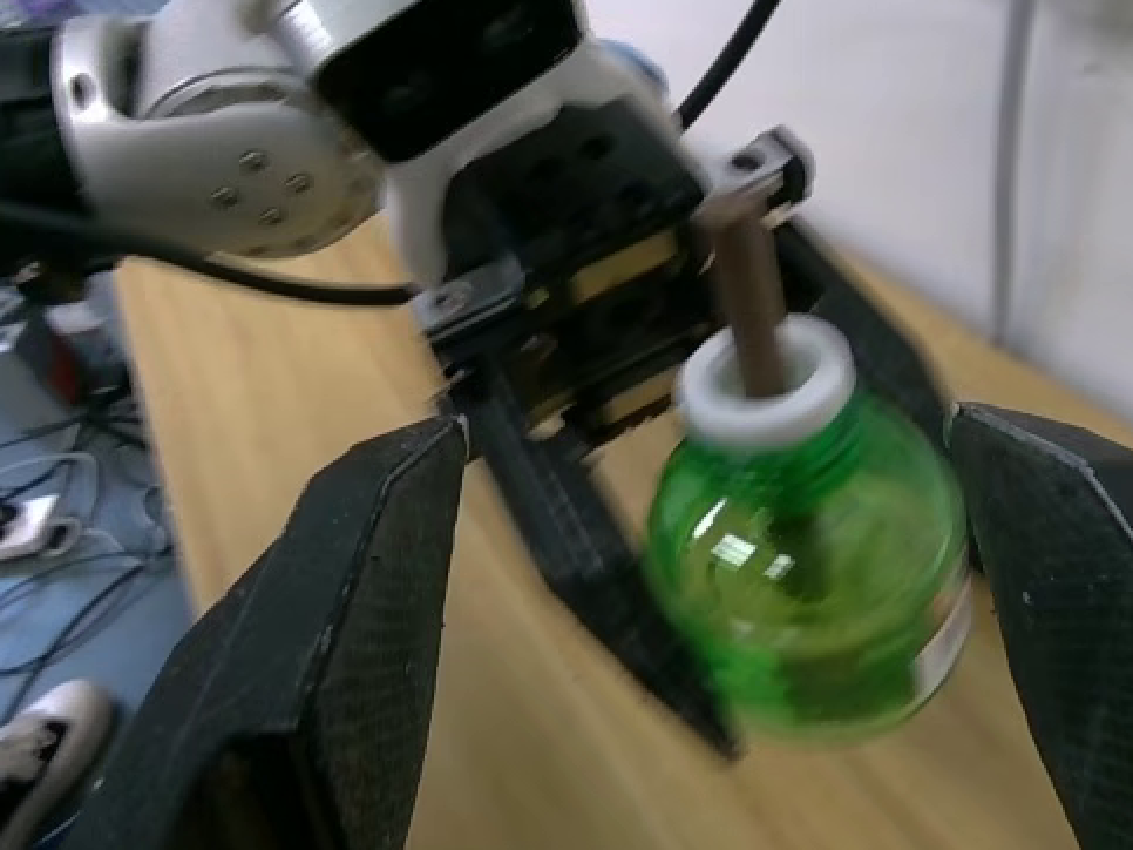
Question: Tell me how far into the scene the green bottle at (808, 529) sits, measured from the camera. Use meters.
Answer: 0.109 meters

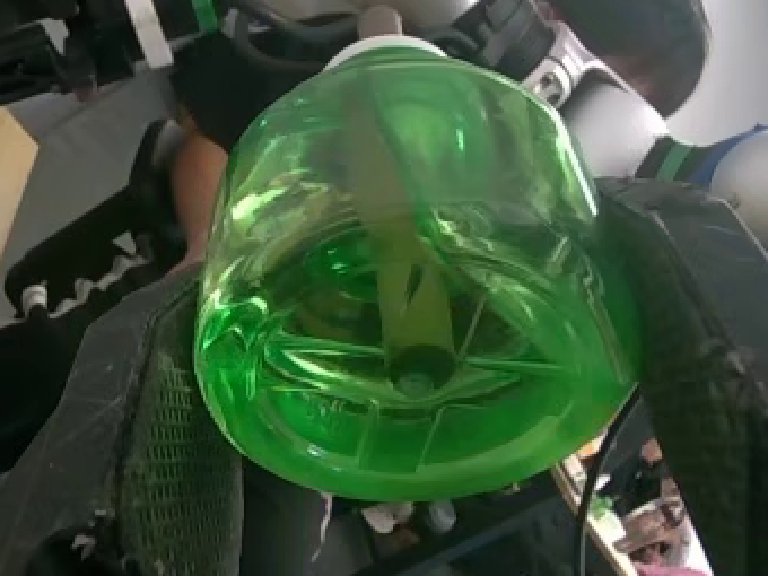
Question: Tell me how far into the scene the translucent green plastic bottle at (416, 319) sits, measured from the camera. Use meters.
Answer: 0.087 meters

